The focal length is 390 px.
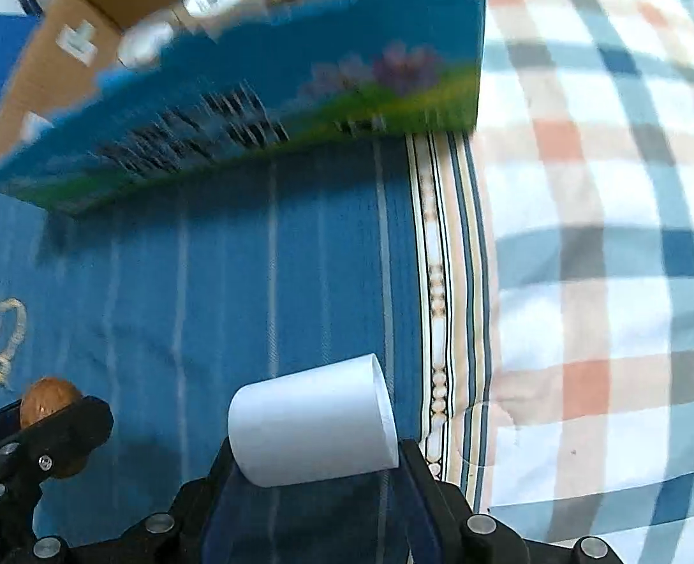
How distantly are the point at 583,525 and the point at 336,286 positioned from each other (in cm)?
18.4

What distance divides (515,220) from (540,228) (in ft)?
0.044

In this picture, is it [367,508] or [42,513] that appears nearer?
[367,508]

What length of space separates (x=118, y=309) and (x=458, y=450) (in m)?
0.225

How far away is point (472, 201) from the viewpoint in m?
0.190

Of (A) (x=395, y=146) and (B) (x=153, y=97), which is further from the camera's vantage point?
(A) (x=395, y=146)

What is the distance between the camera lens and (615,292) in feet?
0.543

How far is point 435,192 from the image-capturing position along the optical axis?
0.640ft

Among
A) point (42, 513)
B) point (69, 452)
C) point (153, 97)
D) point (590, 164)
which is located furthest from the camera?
point (42, 513)

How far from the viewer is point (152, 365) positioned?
0.217 m

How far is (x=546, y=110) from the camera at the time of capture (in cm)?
18.9

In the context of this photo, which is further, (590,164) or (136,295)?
(136,295)

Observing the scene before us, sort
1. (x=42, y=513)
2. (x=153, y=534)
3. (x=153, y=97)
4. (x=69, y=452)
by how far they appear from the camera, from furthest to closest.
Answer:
1. (x=42, y=513)
2. (x=153, y=97)
3. (x=69, y=452)
4. (x=153, y=534)

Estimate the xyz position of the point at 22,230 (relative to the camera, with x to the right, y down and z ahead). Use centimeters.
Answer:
(-30.6, -6.5, 27.9)

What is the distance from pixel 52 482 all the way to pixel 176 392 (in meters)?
0.175

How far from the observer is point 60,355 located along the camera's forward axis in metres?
0.240

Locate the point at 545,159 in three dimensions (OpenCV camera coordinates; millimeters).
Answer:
(106, -69, 185)

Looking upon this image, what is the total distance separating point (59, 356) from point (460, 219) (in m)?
0.296

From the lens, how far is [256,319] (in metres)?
0.205

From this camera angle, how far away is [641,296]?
162mm

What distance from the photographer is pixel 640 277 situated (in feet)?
0.535

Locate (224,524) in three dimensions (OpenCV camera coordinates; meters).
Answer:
(-0.028, 0.056, 0.076)

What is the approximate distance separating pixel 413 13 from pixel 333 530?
0.236 m
